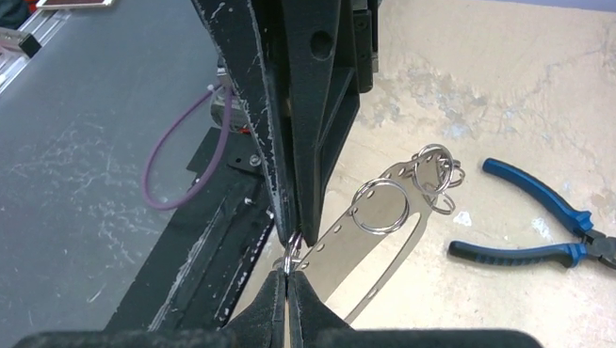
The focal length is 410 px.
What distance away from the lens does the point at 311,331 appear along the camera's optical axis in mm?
85

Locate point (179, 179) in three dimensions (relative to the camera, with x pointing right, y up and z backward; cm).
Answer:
(-15.2, -0.6, -47.8)

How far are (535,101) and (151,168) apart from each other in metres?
0.454

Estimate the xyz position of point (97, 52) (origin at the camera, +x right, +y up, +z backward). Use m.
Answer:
(-0.332, 0.192, -0.639)

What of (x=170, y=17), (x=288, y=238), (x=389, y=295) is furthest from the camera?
(x=170, y=17)

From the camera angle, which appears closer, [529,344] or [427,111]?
[529,344]

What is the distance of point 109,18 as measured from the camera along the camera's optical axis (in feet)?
2.246

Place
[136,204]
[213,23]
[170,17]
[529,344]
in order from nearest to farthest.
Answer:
[529,344], [213,23], [136,204], [170,17]

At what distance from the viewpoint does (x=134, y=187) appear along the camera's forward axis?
48.2 centimetres

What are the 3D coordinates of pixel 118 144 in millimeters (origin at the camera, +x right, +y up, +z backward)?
(-247, 38, -524)

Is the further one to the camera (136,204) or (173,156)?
(173,156)

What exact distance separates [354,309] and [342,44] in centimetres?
26.8

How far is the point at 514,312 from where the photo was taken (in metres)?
0.353

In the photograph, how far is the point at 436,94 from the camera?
0.498 metres

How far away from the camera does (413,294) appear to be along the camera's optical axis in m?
0.373

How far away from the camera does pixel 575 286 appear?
357 mm

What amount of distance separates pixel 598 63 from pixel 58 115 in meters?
0.698

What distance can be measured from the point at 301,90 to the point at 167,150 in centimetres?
39.7

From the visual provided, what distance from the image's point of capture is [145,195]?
1.548 feet

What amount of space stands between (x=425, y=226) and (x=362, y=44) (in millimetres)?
265

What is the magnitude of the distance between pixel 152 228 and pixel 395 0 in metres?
0.460

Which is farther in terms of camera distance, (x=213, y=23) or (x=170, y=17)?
(x=170, y=17)

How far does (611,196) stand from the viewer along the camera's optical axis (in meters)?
0.398
